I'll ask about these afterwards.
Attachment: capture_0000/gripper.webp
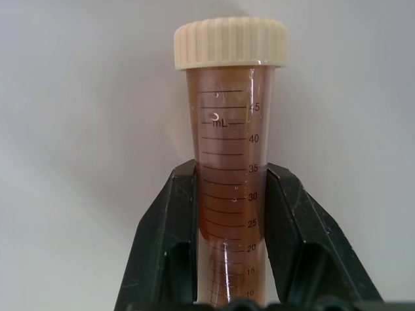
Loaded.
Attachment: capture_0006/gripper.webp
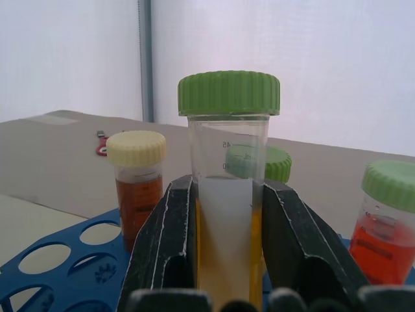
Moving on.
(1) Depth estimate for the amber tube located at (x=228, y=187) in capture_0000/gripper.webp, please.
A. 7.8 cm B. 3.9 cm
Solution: A. 7.8 cm
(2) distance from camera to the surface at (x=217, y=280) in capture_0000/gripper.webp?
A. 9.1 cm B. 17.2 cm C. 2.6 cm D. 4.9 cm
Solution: A. 9.1 cm
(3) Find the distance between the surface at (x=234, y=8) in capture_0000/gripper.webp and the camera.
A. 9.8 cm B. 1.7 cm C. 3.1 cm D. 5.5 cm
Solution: A. 9.8 cm
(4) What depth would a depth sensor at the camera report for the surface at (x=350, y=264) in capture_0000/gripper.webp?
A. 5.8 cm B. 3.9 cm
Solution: A. 5.8 cm
